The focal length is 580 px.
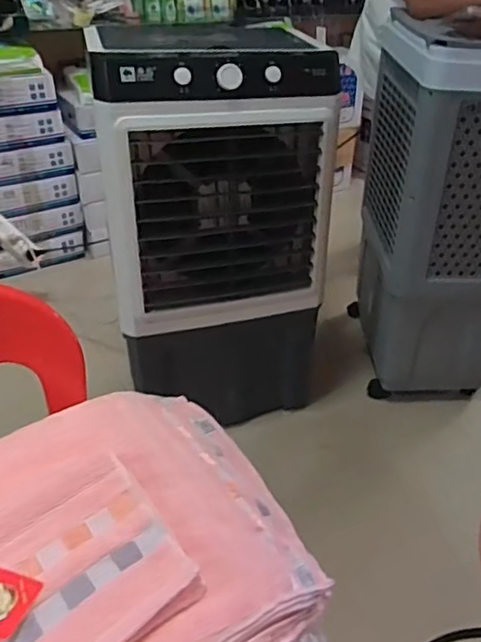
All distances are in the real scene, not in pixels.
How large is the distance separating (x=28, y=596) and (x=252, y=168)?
0.755 m

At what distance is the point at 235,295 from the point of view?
1196 mm

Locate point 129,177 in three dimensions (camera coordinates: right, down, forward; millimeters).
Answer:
(-180, -239, 965)

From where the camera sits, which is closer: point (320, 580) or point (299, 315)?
point (320, 580)

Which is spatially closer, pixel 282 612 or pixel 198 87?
pixel 282 612

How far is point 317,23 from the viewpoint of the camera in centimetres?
207.4

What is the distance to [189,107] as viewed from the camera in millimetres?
941

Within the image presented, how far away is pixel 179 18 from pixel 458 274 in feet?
4.148

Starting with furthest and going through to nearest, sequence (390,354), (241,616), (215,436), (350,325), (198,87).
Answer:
(350,325)
(390,354)
(198,87)
(215,436)
(241,616)

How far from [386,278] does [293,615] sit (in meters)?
0.815

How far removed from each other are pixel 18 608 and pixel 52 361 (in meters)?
0.286

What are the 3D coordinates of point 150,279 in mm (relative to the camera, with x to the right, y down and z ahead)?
(-171, -85, 1158)

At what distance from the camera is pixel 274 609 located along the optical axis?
0.637 metres

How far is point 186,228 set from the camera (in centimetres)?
112.5

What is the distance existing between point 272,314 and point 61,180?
3.215 feet

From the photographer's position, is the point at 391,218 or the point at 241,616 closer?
the point at 241,616

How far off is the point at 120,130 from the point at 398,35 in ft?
2.105

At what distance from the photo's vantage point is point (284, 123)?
39.50 inches

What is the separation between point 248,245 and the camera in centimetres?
114.5

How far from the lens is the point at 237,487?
750 millimetres

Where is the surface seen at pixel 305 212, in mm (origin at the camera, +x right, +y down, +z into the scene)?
(130, -216, 1133)

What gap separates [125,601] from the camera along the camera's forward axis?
574mm

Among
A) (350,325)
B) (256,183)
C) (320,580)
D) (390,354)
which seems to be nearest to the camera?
(320,580)
